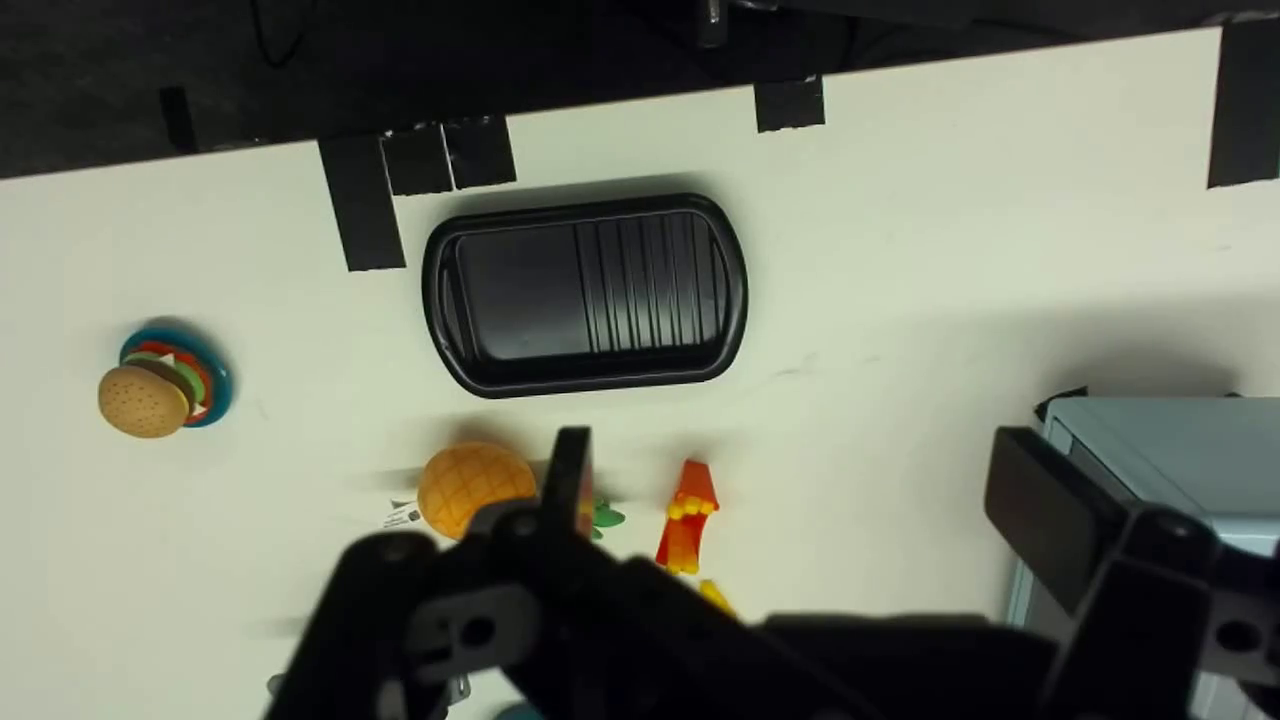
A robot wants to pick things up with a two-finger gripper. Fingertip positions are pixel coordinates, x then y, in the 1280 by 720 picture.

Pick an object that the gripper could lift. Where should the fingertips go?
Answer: [[664, 459], [723, 516]]

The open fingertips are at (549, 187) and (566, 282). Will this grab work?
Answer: Yes

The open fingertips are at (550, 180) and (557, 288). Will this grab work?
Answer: Yes

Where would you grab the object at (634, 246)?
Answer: [[593, 185], [596, 288]]

